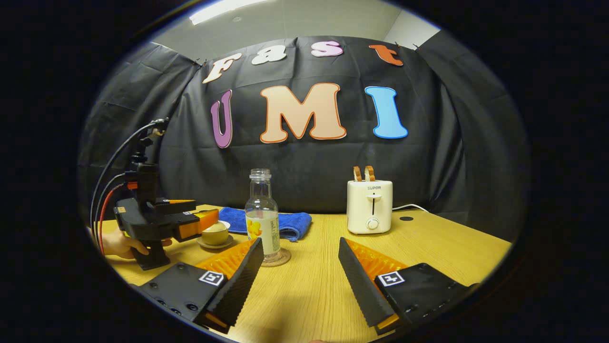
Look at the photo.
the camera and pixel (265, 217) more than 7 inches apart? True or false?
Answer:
true
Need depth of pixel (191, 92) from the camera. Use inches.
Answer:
29.6 inches
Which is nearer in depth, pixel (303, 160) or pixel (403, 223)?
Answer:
pixel (403, 223)
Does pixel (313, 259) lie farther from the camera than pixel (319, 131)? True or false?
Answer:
false
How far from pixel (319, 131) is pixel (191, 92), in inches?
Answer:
42.5 inches
